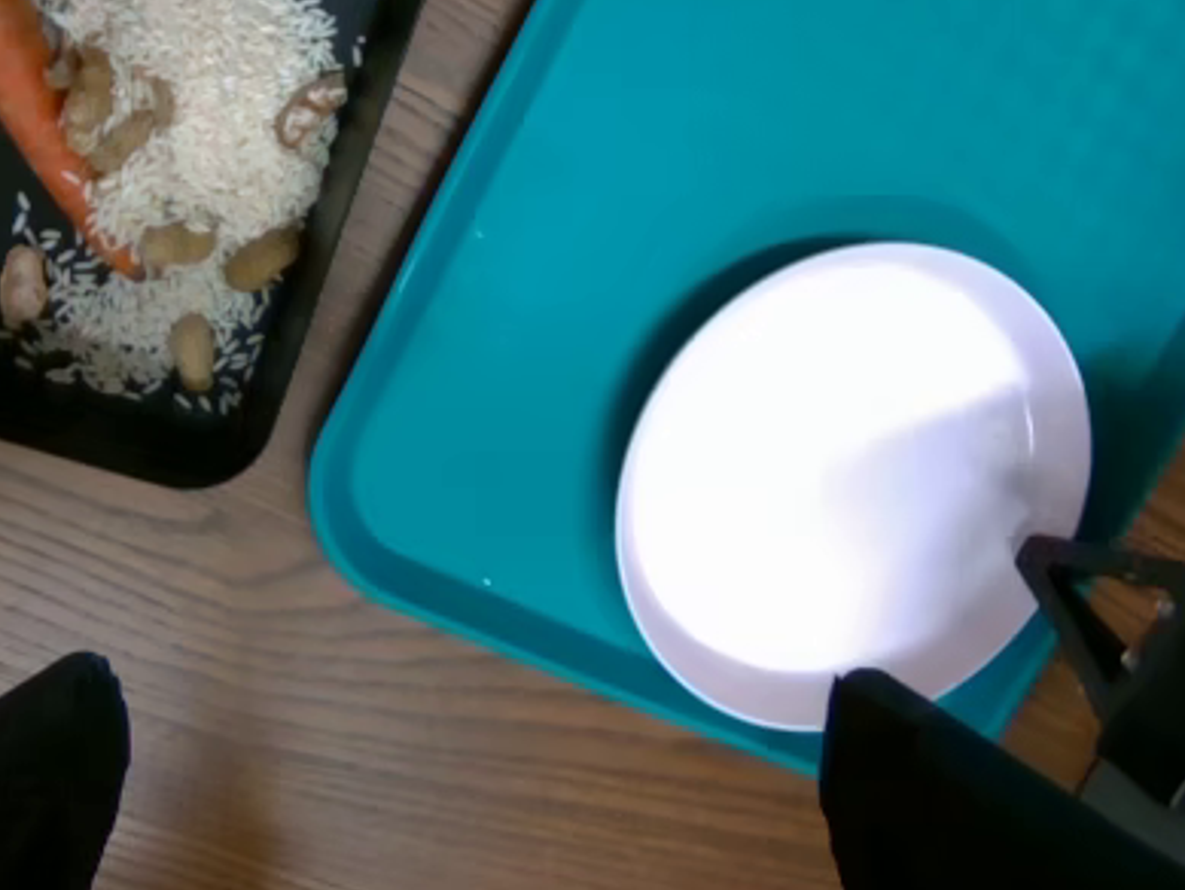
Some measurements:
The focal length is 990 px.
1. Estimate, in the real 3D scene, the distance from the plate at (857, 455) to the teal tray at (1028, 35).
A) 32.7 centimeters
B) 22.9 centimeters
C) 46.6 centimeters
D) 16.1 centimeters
D)
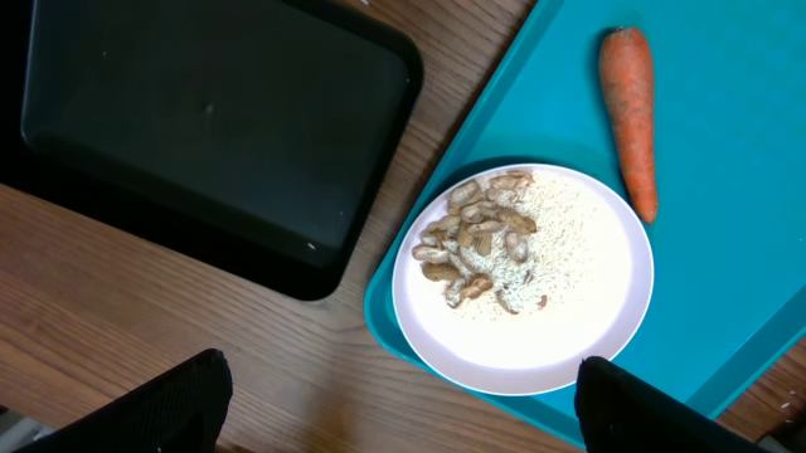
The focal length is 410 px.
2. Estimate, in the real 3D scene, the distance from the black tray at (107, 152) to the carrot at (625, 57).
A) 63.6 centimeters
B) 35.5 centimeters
B)
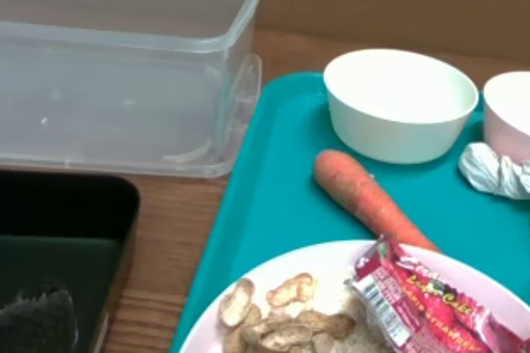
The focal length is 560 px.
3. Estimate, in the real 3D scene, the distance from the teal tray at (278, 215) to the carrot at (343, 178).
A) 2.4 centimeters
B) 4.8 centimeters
B)
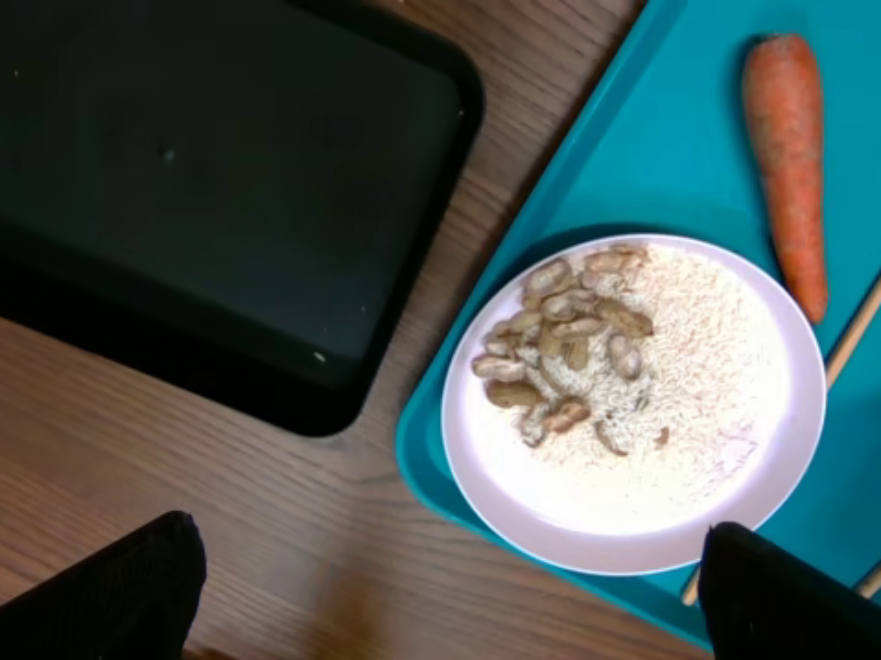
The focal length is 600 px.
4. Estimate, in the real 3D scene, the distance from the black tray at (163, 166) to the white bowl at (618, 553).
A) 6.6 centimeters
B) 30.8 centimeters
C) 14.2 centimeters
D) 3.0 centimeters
B)
